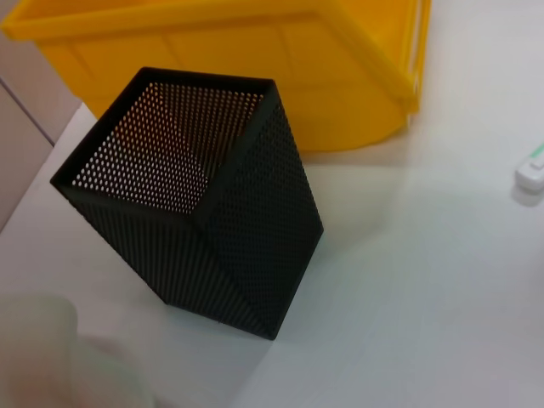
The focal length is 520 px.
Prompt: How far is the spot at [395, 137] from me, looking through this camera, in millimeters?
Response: 318

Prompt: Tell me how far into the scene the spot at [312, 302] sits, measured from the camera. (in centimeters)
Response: 26.6

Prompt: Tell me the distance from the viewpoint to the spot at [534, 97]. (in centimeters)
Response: 30.8

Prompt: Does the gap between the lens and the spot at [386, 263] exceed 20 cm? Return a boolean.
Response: True

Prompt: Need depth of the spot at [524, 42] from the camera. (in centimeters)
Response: 33.8

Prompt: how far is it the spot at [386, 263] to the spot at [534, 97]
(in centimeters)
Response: 14.0

